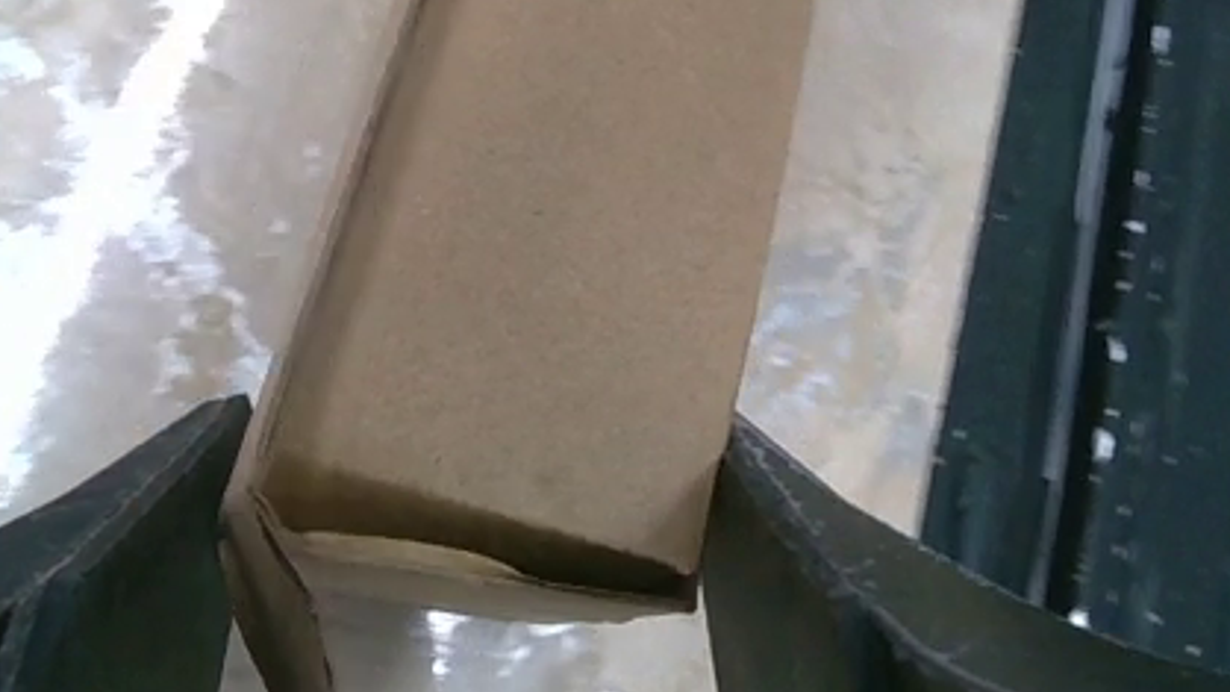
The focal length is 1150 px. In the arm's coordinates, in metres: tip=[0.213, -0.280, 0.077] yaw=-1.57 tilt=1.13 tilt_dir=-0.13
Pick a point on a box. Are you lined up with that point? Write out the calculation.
Box: pixel (492, 425)
Where the gripper would land, going straight down: (470, 431)
Gap right in the image ≈ -0.004 m
Gap up in the image ≈ -0.002 m
Image right, in the arm's axes = (cos(yaw), sin(yaw)) = (cos(-1.57), sin(-1.57)) = (0.001, -1.000)
Image up, in the arm's axes = (-sin(yaw), cos(yaw)) = (1.000, 0.001)
Move = gap right × image right + gap up × image up = -0.004 × (0.001, -1.000) + (-0.002) × (1.000, 0.001) = (-0.002, 0.004) m
New position = tip + move = (0.213, -0.280) + (-0.002, 0.004) = (0.211, -0.276) m
Distance to move = √((-0.002)² + 0.004²) = 0.004 m
Lined up (within 0.02 m)? 0.004 < 0.02, so yes
